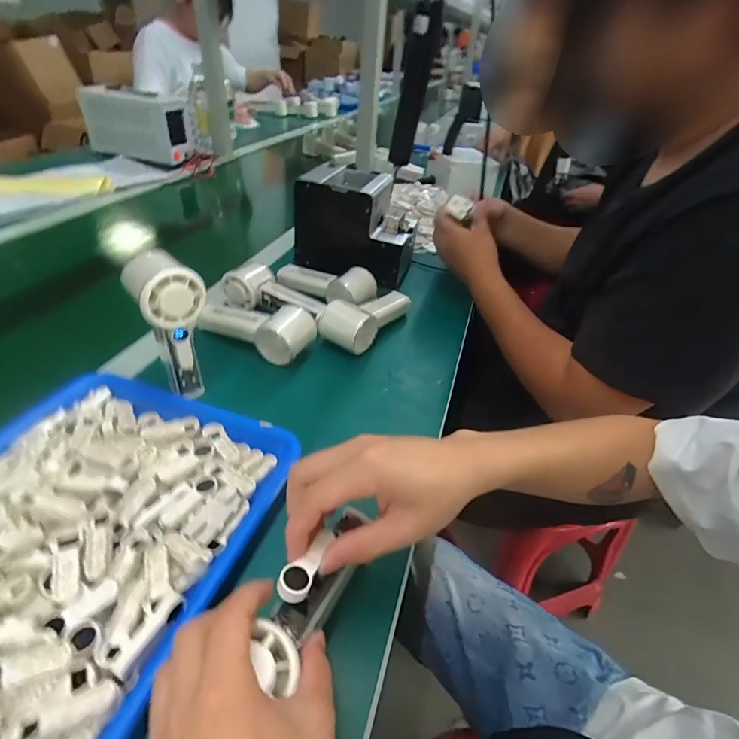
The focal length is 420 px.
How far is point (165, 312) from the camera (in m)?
0.399
